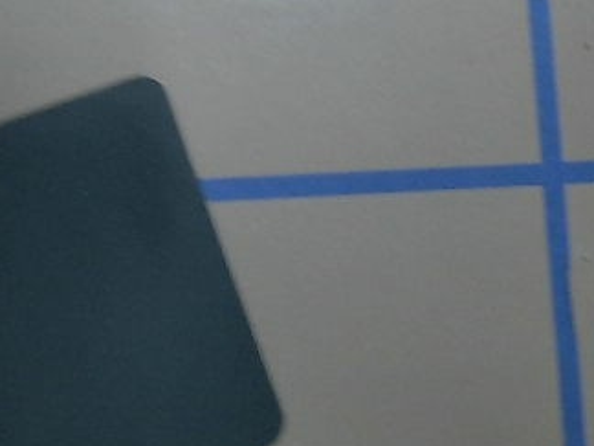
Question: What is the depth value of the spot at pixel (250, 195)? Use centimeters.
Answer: 35.5 centimeters

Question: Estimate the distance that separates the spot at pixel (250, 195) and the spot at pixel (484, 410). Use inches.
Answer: 5.2 inches

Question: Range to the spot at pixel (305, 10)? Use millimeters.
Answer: 366 millimeters

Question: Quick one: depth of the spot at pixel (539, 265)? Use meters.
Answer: 0.375 meters

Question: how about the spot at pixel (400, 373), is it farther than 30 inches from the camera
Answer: no

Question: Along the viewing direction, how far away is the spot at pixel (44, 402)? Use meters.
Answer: 0.331 meters

